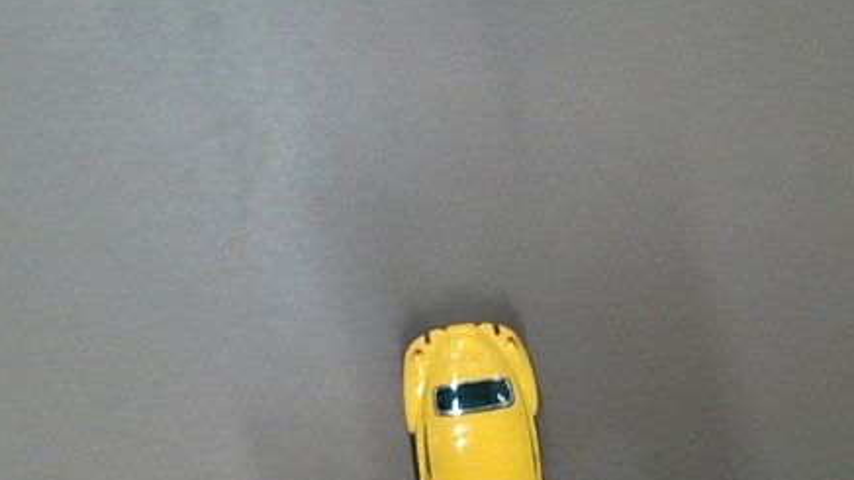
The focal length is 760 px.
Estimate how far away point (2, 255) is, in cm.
26.9
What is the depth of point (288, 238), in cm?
27.6
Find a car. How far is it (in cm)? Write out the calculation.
Location: (471, 384)
Edge pixels: (417, 474), (539, 461)
Apparent span = √((539 − 417)² + (474 − 461)²) = 123 px
Physical span ≈ 4.3 cm
Distance from the camera = focal length × physical span ÷ apparent span = 760 × 4.3 ÷ 123 = 26.6 cm
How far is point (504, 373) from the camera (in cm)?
26.4
